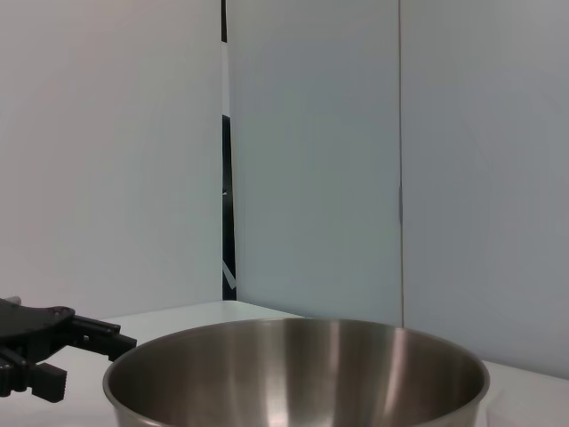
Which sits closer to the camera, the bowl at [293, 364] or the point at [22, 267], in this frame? The bowl at [293, 364].
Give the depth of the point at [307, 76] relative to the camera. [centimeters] 83.2 centimeters.
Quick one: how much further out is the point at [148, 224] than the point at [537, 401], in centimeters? 40.9 centimeters.
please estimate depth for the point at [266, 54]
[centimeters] 90.9 centimeters.
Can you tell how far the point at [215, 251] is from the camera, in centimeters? 101.2 centimeters.
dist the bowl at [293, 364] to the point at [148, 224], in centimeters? 57.7 centimeters.
